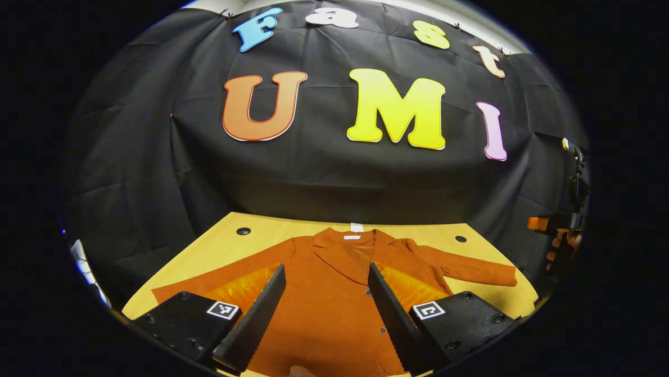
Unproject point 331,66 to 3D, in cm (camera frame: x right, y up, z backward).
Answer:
(-0.8, 48.5, -49.1)

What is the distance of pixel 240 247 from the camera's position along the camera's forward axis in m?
0.451

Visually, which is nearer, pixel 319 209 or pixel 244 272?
pixel 244 272

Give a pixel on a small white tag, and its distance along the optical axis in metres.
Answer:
(356,227), 0.612 metres

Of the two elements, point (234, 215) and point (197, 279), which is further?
point (234, 215)

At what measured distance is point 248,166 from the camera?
1.827 ft

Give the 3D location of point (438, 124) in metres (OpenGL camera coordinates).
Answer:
(0.366, 0.255, -0.519)

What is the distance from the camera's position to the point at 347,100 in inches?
20.28

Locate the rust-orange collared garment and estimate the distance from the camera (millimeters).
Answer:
(332, 300), 308 millimeters

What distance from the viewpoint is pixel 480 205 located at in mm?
620

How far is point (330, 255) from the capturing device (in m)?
0.460

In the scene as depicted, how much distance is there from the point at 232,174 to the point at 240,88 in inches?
14.48

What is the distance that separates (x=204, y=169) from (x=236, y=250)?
0.394 metres

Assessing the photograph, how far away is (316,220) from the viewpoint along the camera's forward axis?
2.099 ft

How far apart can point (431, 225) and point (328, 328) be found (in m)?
0.597

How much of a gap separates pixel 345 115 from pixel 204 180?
1.984ft

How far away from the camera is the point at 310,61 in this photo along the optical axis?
0.487m

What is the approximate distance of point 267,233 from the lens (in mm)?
541

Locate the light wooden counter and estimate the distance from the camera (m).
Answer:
[219, 247], 0.429 m
